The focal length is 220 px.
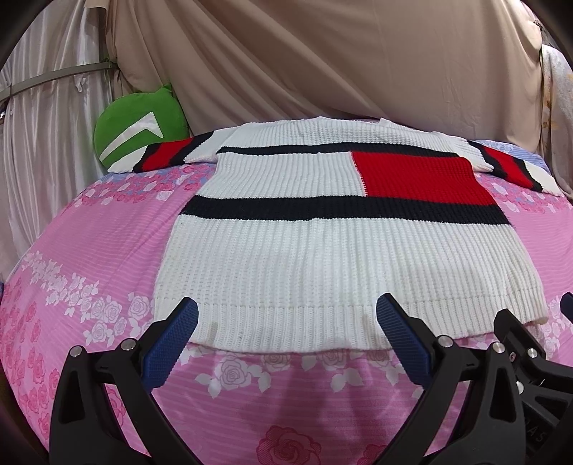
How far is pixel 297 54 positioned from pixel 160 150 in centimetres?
41.3

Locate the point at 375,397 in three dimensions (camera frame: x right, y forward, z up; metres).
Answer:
(0.050, 0.092, -0.091)

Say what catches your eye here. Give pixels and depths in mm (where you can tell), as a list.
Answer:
- white knit sweater [322, 257]: 185 mm
- pink rose-print sheet [89, 251]
- green cushion [135, 131]: 512 mm

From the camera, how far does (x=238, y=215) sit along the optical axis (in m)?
0.244

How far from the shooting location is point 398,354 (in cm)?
8.1

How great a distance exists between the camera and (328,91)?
451 mm

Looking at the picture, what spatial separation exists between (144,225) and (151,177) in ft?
0.673

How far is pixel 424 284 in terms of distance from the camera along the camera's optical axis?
0.498 ft

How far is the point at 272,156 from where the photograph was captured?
0.367 metres

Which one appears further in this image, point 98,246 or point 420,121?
point 420,121

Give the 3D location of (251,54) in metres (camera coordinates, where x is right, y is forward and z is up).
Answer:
(-0.090, 0.430, 0.475)

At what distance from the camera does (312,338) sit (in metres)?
0.129

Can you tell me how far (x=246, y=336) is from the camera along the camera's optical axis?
0.133 metres

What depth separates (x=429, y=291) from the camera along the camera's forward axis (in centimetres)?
14.6

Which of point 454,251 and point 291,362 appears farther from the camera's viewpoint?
point 454,251

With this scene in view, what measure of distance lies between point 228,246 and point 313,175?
16.7cm

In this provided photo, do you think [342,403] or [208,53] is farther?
[208,53]

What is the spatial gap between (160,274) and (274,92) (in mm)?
519
